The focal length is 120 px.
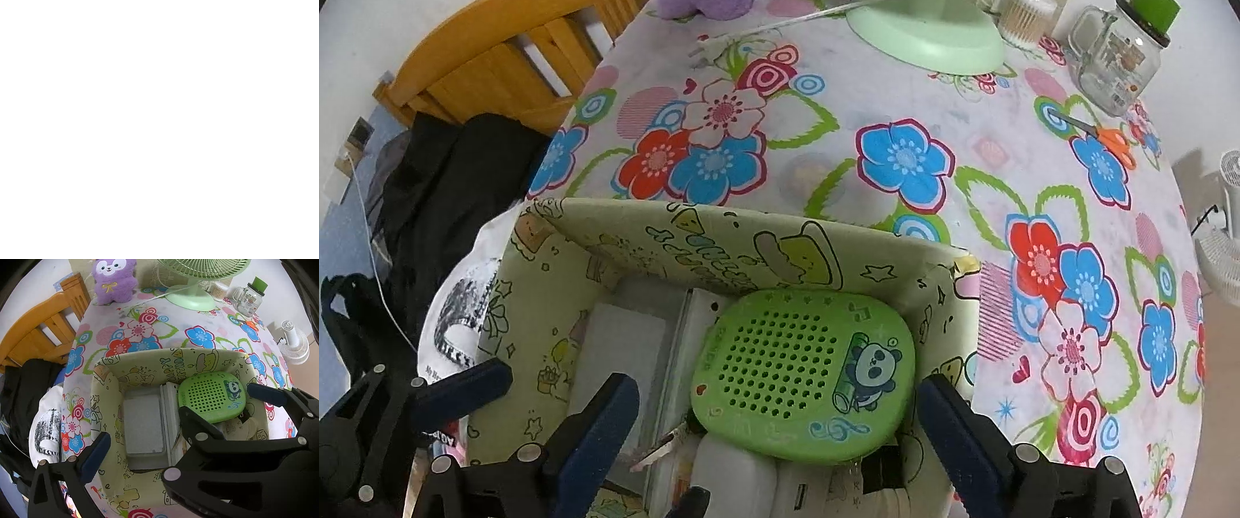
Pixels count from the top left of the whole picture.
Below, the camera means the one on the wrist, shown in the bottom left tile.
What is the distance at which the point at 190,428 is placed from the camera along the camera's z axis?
0.260 ft

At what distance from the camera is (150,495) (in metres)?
0.09

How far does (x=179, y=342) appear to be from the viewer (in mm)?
244

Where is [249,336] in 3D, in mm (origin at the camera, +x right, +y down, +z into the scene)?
(281, -193, 274)

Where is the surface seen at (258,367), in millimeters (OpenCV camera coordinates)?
(263, -83, 244)

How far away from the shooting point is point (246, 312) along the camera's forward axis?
28.9 centimetres

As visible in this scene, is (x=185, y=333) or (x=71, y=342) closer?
(x=185, y=333)

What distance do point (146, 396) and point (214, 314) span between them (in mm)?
337

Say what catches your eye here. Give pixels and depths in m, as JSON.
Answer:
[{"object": "grey case", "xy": [144, 424], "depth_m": 0.160}]

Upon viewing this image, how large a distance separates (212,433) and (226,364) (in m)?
0.12

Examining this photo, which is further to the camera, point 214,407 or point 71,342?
point 71,342

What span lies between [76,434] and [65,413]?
0.05m

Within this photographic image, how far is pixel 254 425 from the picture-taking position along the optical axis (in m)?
0.12

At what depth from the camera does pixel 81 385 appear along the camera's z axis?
0.21 meters

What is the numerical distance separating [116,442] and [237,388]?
16.7 centimetres

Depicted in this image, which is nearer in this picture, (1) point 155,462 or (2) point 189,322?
(1) point 155,462

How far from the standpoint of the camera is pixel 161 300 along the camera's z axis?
0.950 ft

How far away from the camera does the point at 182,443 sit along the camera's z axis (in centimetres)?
15.1
